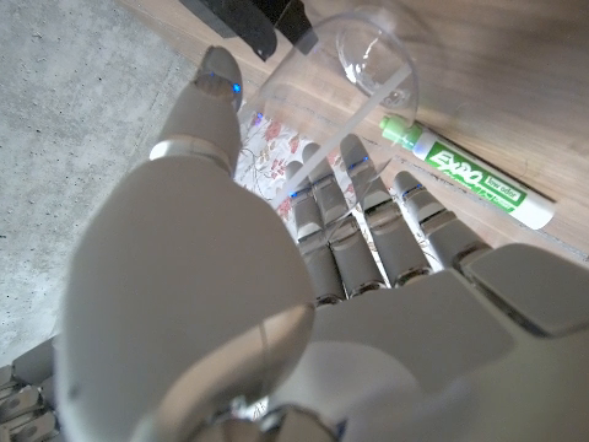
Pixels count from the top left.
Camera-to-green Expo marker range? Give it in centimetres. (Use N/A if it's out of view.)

17.0

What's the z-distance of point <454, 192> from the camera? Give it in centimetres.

28.0

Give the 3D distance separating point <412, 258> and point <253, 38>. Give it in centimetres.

10.7

